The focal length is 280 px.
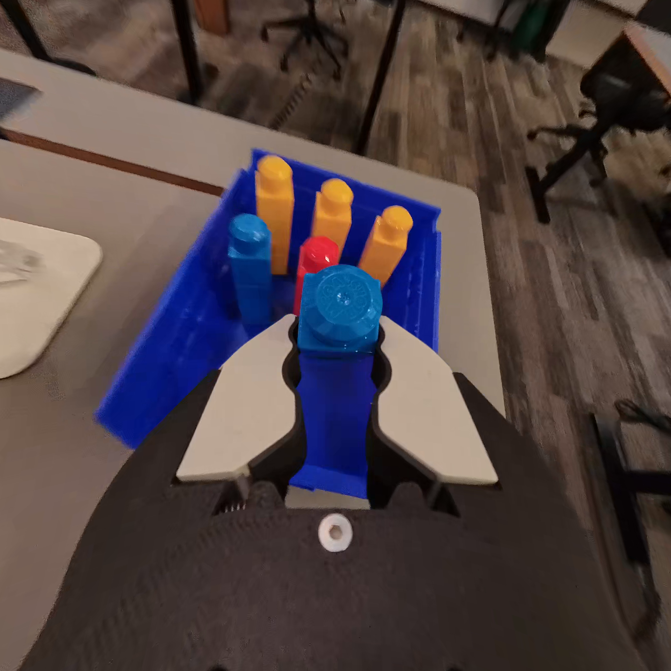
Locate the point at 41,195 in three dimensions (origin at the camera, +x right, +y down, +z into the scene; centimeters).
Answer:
(-34.8, -16.5, 33.3)

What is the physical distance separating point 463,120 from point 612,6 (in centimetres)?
282.5

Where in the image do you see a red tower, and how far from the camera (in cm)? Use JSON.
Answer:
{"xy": [316, 258], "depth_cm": 21.0}

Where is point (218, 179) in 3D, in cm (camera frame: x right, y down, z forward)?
(-16.7, -22.2, 40.1)

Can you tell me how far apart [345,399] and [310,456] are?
0.067 metres

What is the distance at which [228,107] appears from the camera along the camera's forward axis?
170.5 centimetres

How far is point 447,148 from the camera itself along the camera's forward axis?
200.9 cm

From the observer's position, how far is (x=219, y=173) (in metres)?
0.405

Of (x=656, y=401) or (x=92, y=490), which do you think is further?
(x=656, y=401)

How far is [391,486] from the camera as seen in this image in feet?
0.245

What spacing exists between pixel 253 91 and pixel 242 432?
243.7 centimetres

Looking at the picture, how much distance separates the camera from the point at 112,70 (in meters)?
1.624

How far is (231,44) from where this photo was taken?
6.542 ft

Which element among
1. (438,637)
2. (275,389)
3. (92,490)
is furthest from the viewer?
(92,490)

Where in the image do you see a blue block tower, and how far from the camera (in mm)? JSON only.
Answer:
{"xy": [339, 312], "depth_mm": 93}

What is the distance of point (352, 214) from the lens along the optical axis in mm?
331

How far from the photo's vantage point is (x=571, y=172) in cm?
221.9

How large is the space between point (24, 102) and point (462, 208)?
66.0 cm

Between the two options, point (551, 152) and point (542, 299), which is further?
point (551, 152)
